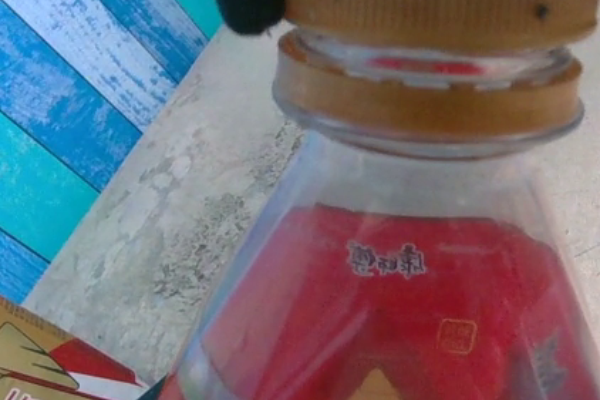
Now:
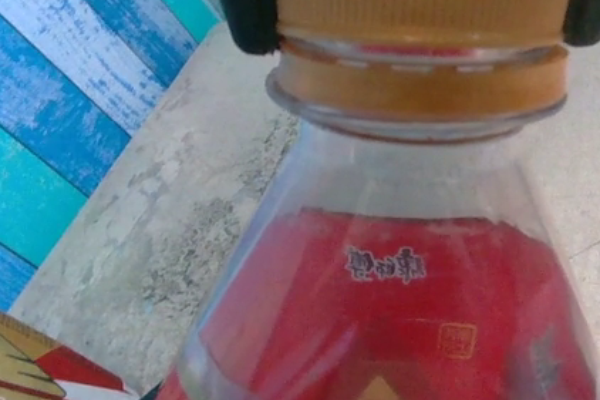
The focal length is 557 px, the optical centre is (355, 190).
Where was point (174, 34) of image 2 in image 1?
[184, 31]
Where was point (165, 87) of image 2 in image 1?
[176, 83]
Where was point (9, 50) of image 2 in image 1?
[22, 46]
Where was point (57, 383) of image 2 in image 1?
[70, 375]
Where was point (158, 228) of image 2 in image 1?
[169, 223]
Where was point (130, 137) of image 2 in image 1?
[141, 133]
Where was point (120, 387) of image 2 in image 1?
[132, 380]
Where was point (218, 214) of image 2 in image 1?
[229, 209]
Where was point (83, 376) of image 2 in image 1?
[95, 369]
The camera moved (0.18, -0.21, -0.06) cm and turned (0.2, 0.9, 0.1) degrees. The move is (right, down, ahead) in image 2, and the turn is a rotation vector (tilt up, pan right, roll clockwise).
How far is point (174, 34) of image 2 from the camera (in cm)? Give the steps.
Same point in image 1: (184, 31)
Lens distortion: small
Without the rotation = (184, 31) rotated by (-0.2, -0.9, -0.1) degrees = (174, 33)
Parallax in y = 33 - 34 = -1 px, too small to triangulate
Depth by eye ≈ 75.5 cm
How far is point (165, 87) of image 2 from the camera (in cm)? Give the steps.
Same point in image 1: (176, 83)
Lens distortion: small
Without the rotation = (176, 83) rotated by (-0.2, -0.9, -0.1) degrees = (166, 85)
Parallax in y = 85 - 87 = -2 px, too small to triangulate
Depth by eye ≈ 72.8 cm
